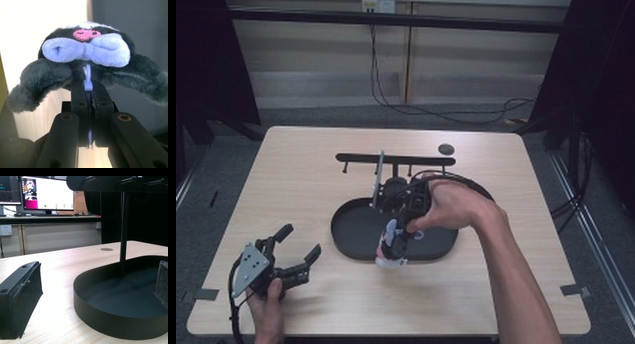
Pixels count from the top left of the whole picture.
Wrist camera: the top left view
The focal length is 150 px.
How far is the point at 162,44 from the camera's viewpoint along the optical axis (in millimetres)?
230

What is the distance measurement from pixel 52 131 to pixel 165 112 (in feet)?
0.796

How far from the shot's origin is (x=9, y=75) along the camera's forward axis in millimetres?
249

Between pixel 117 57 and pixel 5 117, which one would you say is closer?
pixel 117 57

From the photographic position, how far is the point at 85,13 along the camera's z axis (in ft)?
0.730

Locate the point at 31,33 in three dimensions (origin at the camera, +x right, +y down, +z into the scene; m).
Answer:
(-0.082, -0.079, 0.231)

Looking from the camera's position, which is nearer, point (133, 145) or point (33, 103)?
point (133, 145)

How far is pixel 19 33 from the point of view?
23.2 cm

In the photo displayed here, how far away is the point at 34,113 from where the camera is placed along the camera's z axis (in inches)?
10.46

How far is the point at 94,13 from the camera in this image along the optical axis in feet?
0.723

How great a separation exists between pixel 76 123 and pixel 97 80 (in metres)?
0.059

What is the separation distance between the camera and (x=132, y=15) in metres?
0.222

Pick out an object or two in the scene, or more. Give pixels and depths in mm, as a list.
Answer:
- toy [85, 49]: 88 mm

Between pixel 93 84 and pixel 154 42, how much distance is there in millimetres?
166

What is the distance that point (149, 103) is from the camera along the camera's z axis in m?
0.254

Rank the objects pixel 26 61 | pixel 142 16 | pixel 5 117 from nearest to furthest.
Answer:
1. pixel 142 16
2. pixel 26 61
3. pixel 5 117

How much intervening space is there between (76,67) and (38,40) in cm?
14.9

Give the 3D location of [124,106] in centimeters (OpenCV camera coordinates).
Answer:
(6.6, 3.6, 25.6)
